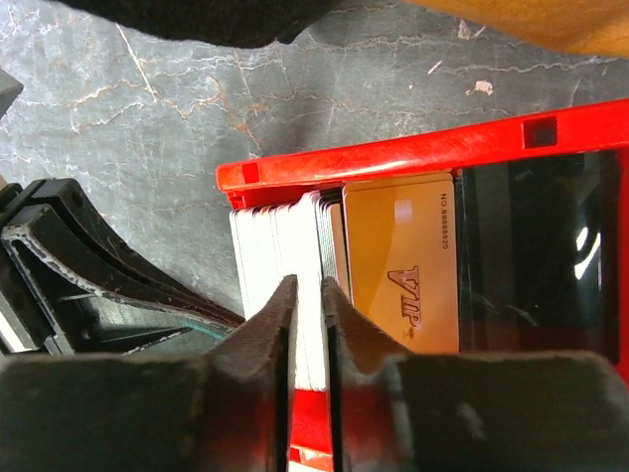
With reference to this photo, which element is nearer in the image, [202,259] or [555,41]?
[555,41]

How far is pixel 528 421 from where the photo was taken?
3.1cm

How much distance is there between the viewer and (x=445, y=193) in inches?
5.95

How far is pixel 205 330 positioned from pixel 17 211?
0.10m

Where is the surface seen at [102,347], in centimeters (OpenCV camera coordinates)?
(-10.4, 5.5, 19.0)

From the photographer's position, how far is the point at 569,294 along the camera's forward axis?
0.520ft

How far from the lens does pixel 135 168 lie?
0.29 meters

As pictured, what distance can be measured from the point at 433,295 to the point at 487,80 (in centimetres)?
9.3

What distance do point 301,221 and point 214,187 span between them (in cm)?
11.7

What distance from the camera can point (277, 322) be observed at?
97 millimetres

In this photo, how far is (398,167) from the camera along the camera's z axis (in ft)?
0.37

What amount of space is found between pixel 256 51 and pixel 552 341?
0.681 ft

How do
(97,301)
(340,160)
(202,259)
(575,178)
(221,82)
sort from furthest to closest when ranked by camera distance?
1. (202,259)
2. (221,82)
3. (97,301)
4. (575,178)
5. (340,160)

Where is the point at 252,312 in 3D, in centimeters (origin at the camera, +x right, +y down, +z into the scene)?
(-2.9, 3.6, 18.4)

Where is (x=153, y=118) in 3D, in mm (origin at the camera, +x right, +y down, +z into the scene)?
(-113, -83, 273)

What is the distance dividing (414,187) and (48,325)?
162 mm

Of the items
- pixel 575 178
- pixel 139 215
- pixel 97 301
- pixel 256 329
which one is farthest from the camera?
pixel 139 215

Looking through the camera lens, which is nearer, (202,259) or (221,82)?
(221,82)

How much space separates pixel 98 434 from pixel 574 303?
17.8cm

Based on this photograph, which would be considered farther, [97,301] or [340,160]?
[97,301]

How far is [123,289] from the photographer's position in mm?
175

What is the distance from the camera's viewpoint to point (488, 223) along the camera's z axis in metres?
0.17

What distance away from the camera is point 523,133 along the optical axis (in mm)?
99
